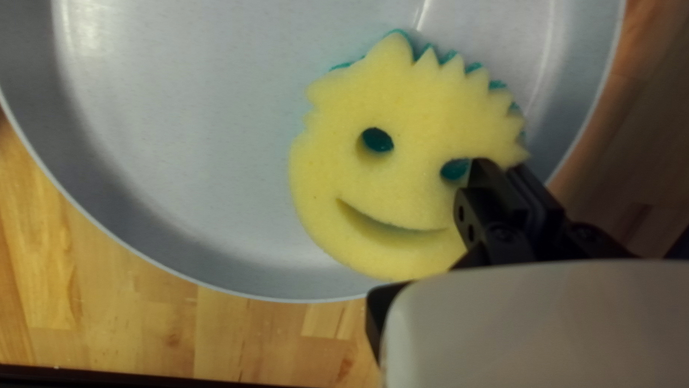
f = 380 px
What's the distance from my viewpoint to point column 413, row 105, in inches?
5.8

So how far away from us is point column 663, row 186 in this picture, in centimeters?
22.2

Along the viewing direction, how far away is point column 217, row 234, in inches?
8.5

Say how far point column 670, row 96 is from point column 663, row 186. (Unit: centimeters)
5.7

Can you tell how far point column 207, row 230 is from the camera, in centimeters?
21.4

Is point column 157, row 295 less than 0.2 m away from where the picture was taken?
no

